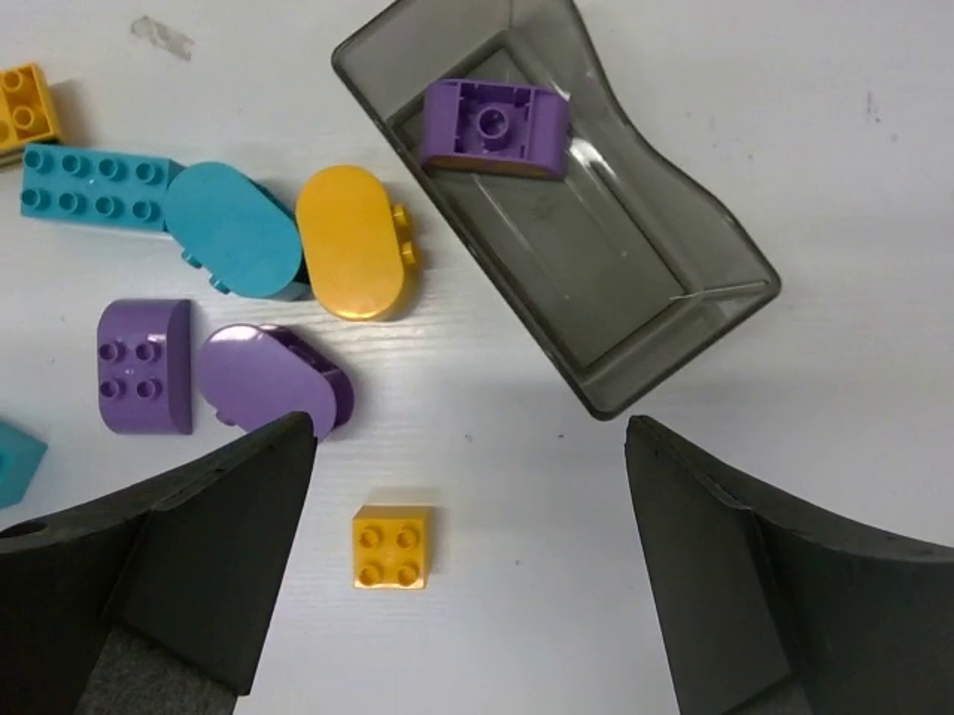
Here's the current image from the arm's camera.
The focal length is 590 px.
[request] If the small yellow brick @ column 395, row 547 were moved halfway toward the purple brick @ column 143, row 365, would it then be right of the purple brick @ column 143, row 365 in the camera's view?
[reply] yes
[request] Suppose someone pokes the purple brick @ column 143, row 365 so it slides left in the picture; does it go away from the centre or toward the centre of the frame?
[reply] away from the centre
